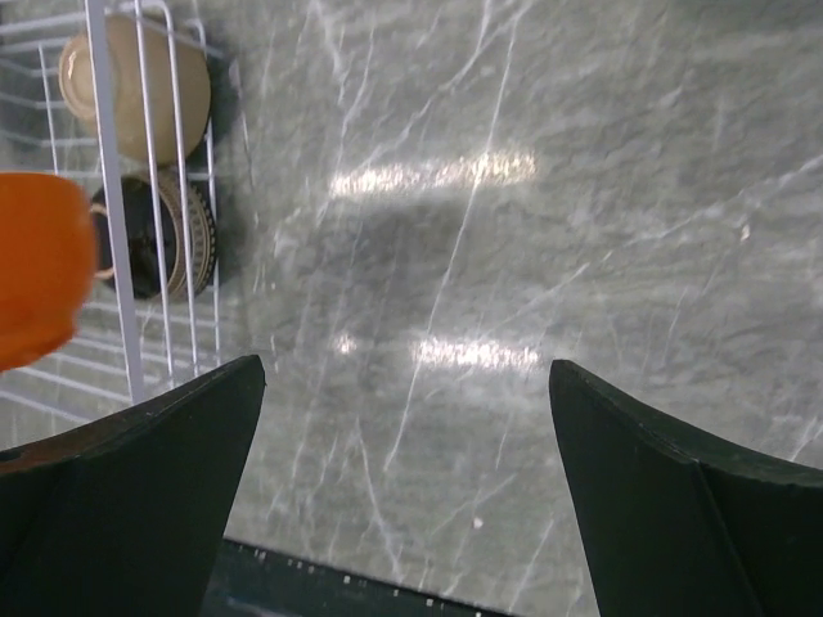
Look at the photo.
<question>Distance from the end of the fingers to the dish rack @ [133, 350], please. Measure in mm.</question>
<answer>Looks like 260mm.</answer>
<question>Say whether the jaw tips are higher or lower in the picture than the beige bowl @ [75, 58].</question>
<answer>The jaw tips are lower in the picture.</answer>
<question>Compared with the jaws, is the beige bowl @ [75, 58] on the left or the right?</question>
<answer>I'm going with left.</answer>
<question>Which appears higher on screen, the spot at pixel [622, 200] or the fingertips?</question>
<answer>The spot at pixel [622, 200] is higher in the photo.</answer>
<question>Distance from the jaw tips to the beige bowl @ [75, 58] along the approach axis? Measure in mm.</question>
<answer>About 271mm, forward only.</answer>
